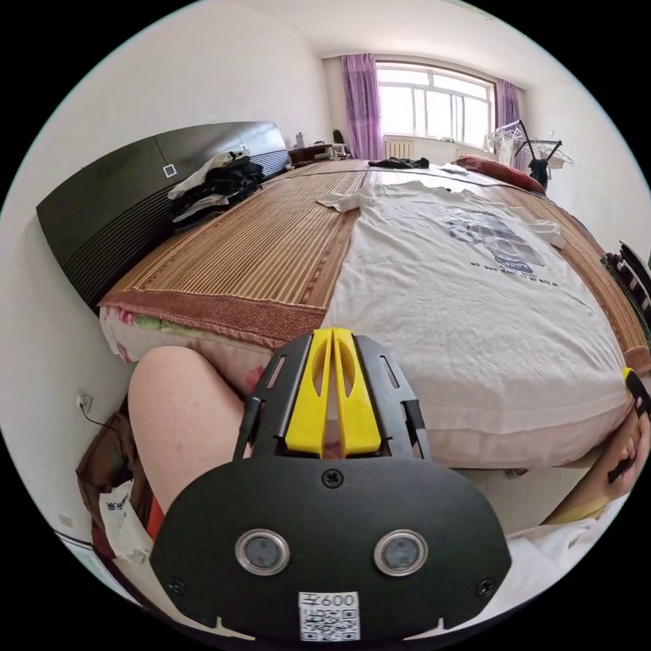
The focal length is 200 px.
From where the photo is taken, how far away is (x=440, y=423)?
14.5cm

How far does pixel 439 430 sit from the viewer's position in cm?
14.5

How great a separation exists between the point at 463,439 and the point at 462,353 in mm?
87

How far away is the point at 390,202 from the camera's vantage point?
46.6 centimetres

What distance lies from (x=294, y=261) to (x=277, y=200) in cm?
49.3

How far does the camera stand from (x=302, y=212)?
1.582 feet

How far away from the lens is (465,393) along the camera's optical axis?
0.469ft

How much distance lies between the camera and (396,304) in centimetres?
21.1

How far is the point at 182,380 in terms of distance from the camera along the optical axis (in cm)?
16.4

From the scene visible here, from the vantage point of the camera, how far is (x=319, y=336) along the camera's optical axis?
11.7 centimetres

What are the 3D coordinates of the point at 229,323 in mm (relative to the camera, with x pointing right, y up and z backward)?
(-120, 3, -228)

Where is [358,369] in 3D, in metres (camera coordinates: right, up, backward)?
(0.016, -0.021, -0.091)

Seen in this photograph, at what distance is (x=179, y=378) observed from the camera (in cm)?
16.5

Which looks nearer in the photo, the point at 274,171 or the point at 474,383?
the point at 474,383

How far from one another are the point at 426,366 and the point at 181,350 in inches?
10.75

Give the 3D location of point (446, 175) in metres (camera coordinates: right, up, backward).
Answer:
(0.684, 0.860, -0.792)

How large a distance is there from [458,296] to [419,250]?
113 mm

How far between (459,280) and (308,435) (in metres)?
0.269

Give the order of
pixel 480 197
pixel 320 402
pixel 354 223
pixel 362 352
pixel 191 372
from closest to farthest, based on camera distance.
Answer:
pixel 320 402, pixel 362 352, pixel 191 372, pixel 354 223, pixel 480 197

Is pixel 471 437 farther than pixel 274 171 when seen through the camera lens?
No

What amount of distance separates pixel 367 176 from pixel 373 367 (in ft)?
3.249

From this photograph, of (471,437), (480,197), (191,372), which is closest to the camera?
(471,437)

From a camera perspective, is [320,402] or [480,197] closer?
[320,402]
